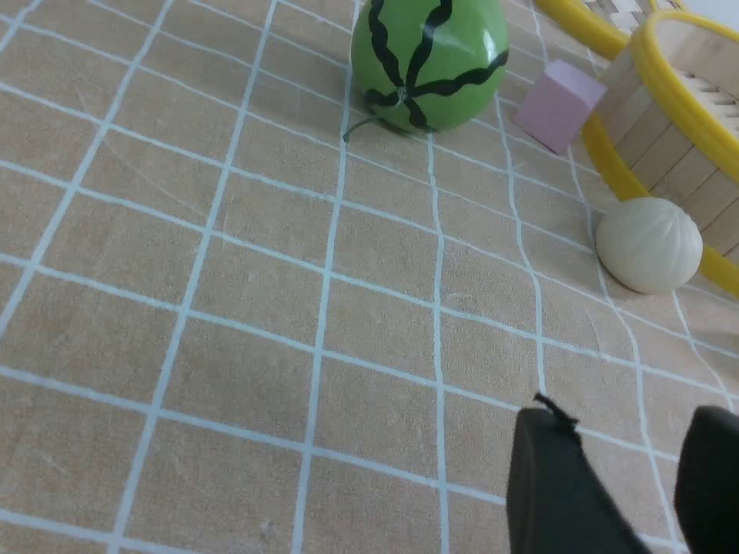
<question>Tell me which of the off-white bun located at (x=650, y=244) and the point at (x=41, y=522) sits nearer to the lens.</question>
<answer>the point at (x=41, y=522)</answer>
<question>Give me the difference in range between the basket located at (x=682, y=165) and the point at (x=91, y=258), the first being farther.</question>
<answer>15.9 cm</answer>
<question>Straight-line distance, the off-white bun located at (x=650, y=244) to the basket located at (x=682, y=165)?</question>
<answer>7.0 cm</answer>
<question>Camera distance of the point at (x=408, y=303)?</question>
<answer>27.3 cm</answer>
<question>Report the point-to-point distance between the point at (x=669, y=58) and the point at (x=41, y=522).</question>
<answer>49.6 cm</answer>
